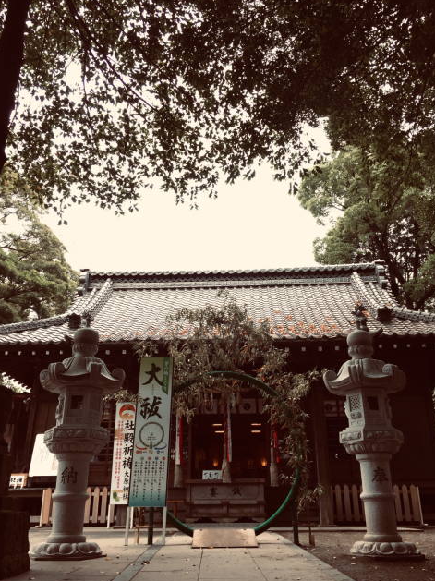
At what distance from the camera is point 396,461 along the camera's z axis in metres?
11.5

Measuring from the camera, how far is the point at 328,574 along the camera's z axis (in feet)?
15.5

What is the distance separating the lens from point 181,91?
690cm

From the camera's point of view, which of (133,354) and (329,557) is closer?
(329,557)

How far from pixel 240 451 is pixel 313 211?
42.9 ft

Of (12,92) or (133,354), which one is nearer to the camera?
(12,92)

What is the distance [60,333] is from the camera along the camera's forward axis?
1269cm

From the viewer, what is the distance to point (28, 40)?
687 centimetres

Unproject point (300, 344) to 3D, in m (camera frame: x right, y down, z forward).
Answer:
(2.08, 1.36, 11.37)

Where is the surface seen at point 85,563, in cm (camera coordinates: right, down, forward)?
(-161, 333, 563)

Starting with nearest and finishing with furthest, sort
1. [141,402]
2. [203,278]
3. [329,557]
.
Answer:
[329,557], [141,402], [203,278]

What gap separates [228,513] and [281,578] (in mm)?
6874

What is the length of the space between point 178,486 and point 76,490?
5.52m

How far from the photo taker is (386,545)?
19.5ft

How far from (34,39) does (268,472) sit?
1191cm

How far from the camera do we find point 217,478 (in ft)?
40.4

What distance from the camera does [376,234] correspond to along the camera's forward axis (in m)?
22.7

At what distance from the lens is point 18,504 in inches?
213

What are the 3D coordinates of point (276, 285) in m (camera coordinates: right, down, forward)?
(2.30, -0.18, 17.62)

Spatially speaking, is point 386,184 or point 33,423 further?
point 33,423

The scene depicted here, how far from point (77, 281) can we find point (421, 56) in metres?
20.2

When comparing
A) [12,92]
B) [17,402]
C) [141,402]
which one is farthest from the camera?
[17,402]

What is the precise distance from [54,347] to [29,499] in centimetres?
396
